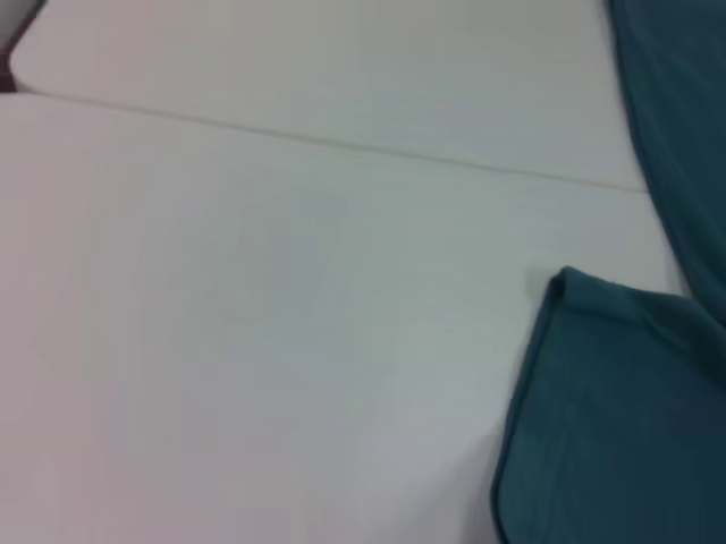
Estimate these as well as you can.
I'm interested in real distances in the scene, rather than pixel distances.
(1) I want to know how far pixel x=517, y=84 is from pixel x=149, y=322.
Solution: About 249 mm.
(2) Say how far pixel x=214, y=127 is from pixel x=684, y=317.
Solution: About 229 mm.
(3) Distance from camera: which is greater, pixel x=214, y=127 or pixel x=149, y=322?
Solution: Pixel x=214, y=127.
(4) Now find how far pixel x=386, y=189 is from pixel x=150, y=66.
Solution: About 142 mm.
